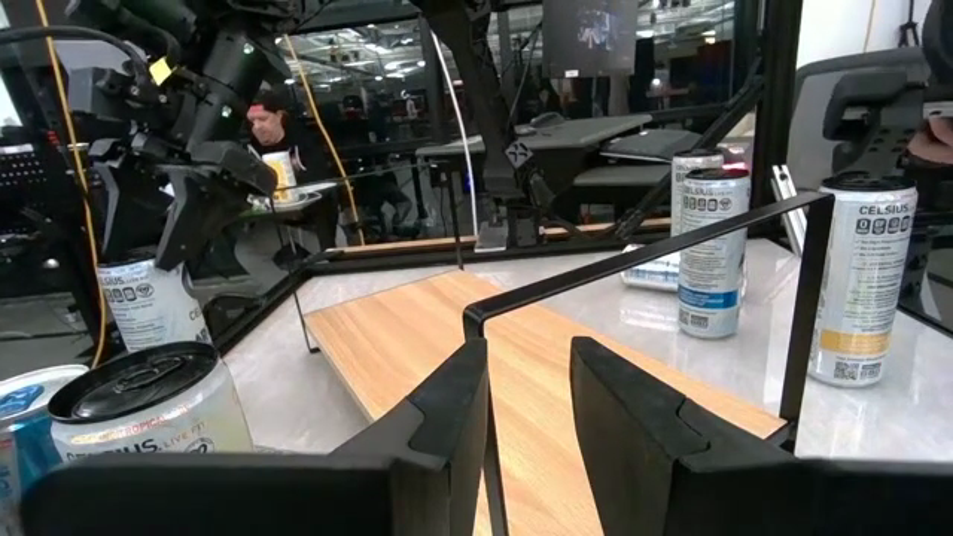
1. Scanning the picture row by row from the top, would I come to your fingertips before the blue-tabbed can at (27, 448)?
Yes.
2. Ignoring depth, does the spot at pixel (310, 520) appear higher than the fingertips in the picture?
No.
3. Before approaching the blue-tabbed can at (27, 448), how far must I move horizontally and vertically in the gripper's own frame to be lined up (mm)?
204 mm to the left, 85 mm down.
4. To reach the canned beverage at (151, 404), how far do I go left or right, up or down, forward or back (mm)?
122 mm to the left, 42 mm down, 40 mm forward.
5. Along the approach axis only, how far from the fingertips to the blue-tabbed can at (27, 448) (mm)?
69 mm.
